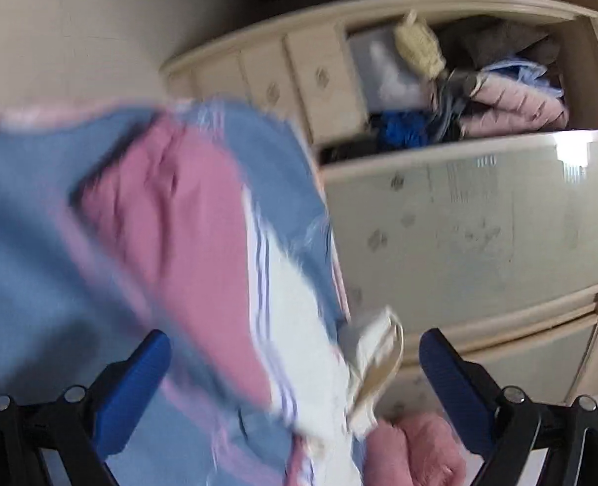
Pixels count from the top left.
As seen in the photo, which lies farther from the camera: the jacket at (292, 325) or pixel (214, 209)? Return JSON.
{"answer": "jacket at (292, 325)"}
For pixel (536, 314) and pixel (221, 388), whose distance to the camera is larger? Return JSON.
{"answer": "pixel (536, 314)"}
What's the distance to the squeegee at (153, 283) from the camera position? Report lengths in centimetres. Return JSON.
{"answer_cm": null}
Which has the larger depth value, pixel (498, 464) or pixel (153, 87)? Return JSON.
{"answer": "pixel (153, 87)"}
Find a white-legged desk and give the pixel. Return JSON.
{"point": null}
